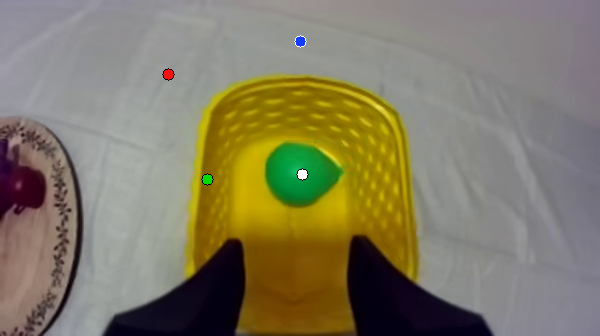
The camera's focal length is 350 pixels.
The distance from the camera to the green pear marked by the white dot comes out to 0.33 m.
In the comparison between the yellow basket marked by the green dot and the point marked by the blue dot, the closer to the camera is the yellow basket marked by the green dot.
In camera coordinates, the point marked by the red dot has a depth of 0.39 m.
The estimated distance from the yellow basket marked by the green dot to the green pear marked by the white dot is 0.10 m.
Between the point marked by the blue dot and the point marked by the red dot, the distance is 0.17 m.
